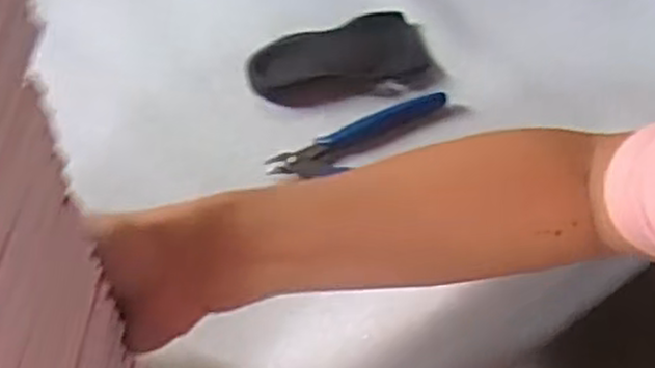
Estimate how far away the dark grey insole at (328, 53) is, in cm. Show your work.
Endpoints: (247, 80), (424, 38)
Real span ≈ 12.3 cm
Apparent span = √((424 - 247)² + (80 - 38)²) = 182 px
Focal length ≈ 800 px
Depth = focal length × real span / apparent span = 800 × 12.3 / 182 = 54.1 cm
